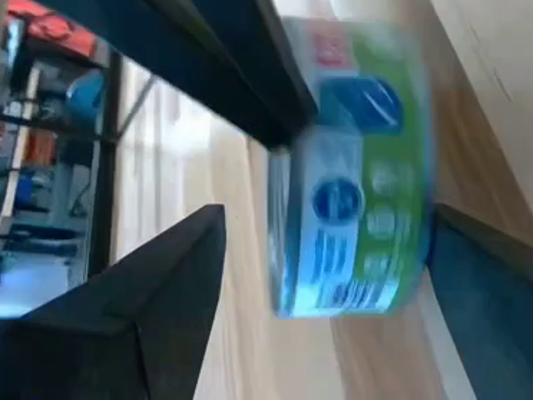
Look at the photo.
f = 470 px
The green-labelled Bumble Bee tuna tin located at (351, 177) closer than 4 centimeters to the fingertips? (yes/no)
yes
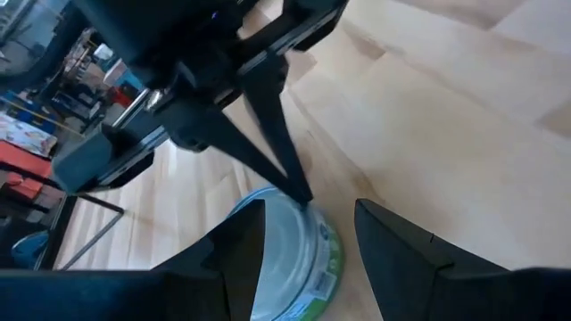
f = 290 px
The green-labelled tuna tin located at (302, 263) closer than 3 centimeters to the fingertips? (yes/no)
no
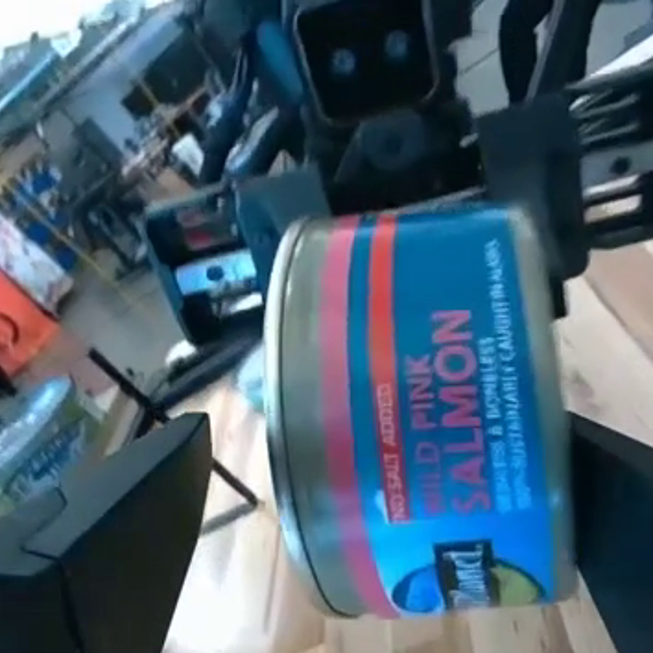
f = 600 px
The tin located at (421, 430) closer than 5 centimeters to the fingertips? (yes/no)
yes
